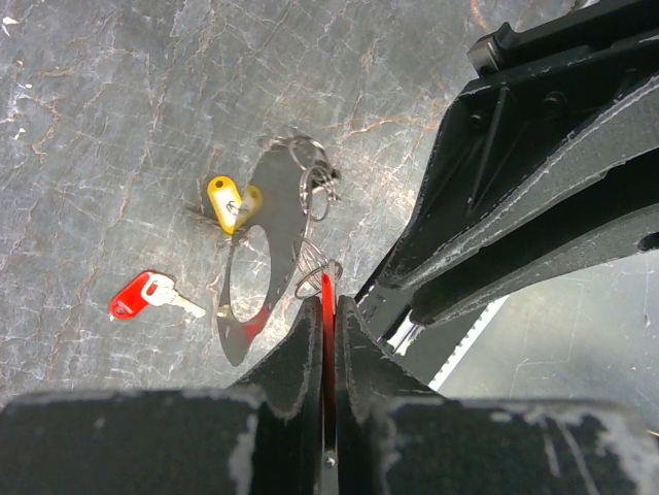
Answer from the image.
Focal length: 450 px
In this image, the depth of the yellow-headed key at 223,202 is roughly 36.2 centimetres.
The camera is separated from point 359,67 by 36.9 centimetres.
The camera is separated from point 410,23 by 37.2 centimetres.
The Euclidean distance from point 42,89 to the loose red key at 135,299 measures 16.6 centimetres.
The grey marbled table at 16,155 appears at a camera distance of 32.1 centimetres.
